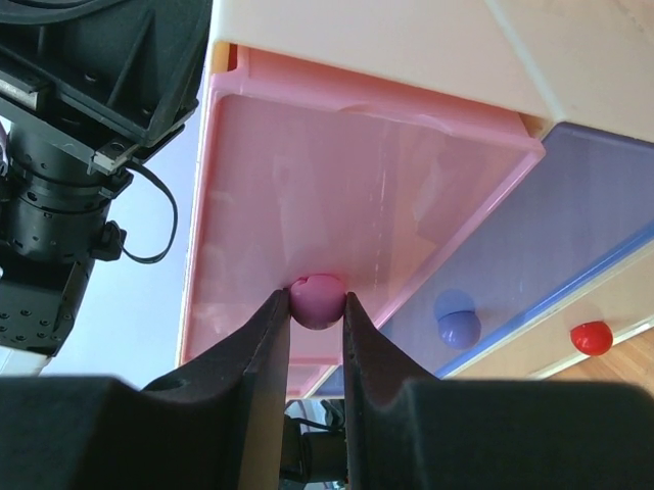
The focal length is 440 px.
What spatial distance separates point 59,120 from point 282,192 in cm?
17.3

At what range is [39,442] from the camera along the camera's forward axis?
0.031 meters

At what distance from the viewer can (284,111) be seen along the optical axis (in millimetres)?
79

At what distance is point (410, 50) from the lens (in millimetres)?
93

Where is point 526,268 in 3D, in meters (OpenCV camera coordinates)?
(0.072, 0.009, 0.158)

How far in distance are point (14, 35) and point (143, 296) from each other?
616mm

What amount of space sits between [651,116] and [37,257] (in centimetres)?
31.4

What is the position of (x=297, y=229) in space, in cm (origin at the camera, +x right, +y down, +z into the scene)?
(-0.7, -0.4, 10.9)

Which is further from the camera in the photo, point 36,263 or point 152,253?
point 152,253

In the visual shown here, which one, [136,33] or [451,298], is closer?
[451,298]

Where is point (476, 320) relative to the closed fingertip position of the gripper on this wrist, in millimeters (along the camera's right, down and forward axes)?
(71, 15, 47)

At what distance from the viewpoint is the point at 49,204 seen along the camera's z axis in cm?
25.1

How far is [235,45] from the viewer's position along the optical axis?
0.268 ft

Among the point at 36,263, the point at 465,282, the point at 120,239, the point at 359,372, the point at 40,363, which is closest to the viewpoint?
the point at 359,372

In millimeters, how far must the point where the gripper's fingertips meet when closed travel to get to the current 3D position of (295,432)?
466

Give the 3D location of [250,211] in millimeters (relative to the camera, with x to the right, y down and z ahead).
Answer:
(-18, -8, 102)

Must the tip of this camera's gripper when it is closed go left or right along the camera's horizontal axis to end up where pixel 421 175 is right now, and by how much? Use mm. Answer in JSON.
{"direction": "right", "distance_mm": 24}

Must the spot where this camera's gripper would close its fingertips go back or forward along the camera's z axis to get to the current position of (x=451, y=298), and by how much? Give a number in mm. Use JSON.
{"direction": "forward", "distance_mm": 27}

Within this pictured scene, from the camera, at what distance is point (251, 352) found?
8.9 centimetres

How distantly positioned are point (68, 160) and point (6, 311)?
0.410 feet

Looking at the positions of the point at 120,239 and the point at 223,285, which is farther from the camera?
the point at 120,239

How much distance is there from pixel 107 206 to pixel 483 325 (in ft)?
0.758

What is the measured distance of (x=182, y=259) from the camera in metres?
0.752

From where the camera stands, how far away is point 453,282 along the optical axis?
0.540 ft

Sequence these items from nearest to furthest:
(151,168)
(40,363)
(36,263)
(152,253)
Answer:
(36,263) → (40,363) → (151,168) → (152,253)

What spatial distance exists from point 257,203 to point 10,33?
0.619 feet

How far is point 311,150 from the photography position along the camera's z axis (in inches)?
3.42
